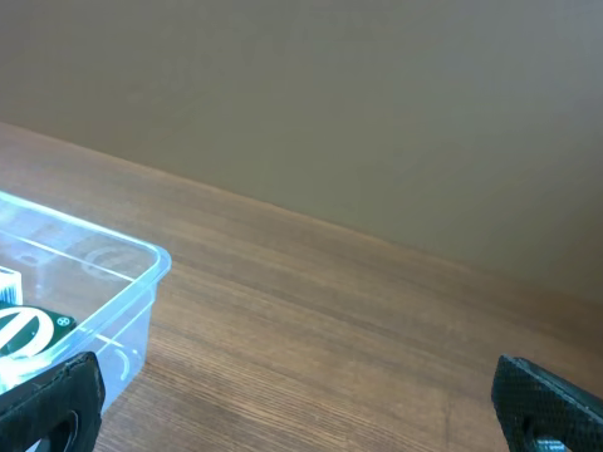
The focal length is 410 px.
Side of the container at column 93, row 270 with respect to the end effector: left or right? left
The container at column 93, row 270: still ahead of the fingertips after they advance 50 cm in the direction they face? nope
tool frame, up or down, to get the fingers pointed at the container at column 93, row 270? down
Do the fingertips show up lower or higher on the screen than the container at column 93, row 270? lower
